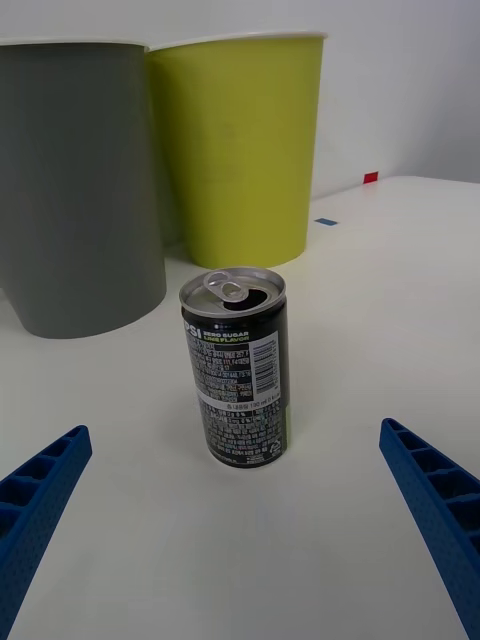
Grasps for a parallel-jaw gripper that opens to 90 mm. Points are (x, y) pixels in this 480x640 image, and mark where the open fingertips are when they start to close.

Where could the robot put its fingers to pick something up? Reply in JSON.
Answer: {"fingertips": [[167, 344], [308, 326]]}

